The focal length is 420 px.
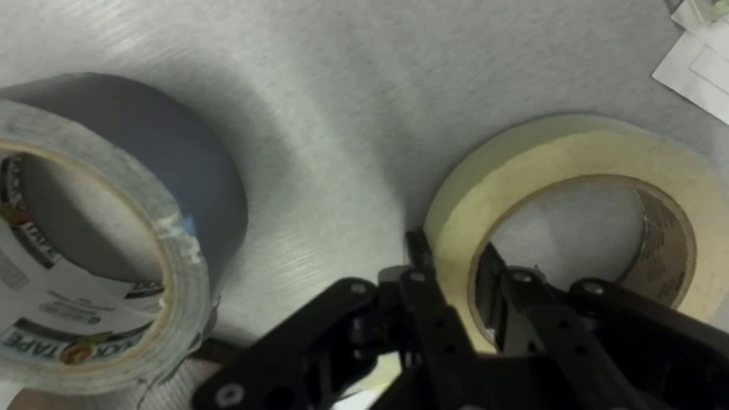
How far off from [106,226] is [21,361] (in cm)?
5.5

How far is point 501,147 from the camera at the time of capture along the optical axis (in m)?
0.143

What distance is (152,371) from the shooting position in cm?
13.9

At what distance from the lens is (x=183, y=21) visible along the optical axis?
140mm

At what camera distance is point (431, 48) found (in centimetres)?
14.4

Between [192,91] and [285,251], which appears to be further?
[285,251]

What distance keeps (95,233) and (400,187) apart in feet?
0.418

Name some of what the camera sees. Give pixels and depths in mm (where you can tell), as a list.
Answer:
- table (342,85): 149 mm
- cream ring (575,148)
- grey tape (211,171): 140 mm

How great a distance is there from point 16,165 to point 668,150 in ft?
0.745

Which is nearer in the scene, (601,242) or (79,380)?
(79,380)

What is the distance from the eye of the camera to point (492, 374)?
8.8 centimetres

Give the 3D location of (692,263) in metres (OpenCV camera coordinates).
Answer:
(0.114, 0.020, 0.146)

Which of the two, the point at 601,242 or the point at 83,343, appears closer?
the point at 83,343

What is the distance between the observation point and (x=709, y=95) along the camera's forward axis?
5.97 inches

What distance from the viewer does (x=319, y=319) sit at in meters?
0.106

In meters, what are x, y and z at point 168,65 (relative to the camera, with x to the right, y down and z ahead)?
(-0.069, -0.049, 0.145)

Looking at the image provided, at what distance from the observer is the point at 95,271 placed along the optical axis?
180 mm

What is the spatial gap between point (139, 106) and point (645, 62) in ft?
0.562
